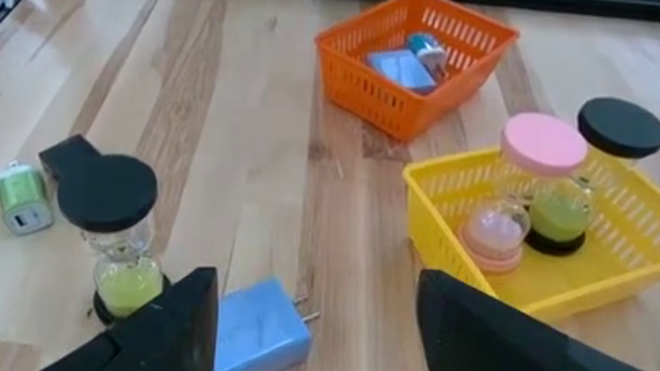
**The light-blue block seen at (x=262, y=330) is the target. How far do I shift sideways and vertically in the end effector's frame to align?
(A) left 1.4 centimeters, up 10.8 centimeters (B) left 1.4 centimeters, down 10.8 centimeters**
B

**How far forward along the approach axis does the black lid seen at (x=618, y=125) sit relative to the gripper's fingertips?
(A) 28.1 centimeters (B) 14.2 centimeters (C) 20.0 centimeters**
C

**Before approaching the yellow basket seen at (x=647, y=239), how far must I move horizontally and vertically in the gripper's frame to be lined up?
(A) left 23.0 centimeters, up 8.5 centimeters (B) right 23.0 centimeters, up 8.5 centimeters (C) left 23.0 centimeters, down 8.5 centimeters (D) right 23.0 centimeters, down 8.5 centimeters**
D

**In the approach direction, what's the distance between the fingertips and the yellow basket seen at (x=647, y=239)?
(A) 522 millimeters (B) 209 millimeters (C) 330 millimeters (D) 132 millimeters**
B

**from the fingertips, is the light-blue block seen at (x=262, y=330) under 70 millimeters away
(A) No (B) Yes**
A

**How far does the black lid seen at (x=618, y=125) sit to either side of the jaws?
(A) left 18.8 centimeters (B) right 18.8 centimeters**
B

